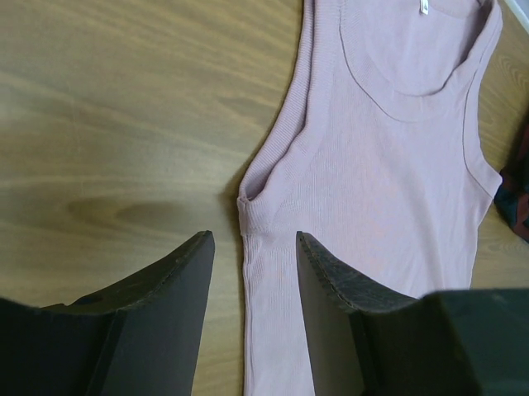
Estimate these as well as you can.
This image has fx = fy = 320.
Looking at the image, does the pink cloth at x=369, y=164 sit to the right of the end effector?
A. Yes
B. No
A. Yes
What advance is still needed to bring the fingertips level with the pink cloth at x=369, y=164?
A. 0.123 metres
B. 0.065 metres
A. 0.123 metres
